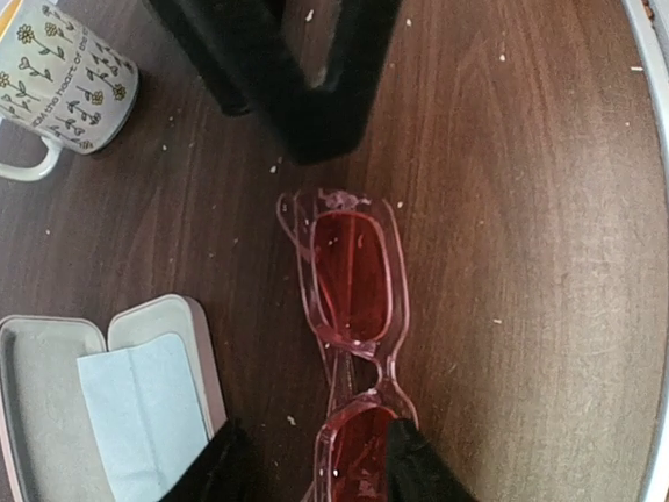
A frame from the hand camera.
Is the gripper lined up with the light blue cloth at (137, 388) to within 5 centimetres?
no
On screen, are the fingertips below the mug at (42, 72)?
yes
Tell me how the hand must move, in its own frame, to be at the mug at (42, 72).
left: 17.4 centimetres; up: 10.1 centimetres; forward: 15.2 centimetres
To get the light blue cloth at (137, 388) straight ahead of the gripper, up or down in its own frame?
down
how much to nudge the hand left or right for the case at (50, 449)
left: 13.6 centimetres
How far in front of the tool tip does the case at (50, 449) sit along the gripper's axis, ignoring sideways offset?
2.5 centimetres
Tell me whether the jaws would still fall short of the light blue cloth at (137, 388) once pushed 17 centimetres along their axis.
no
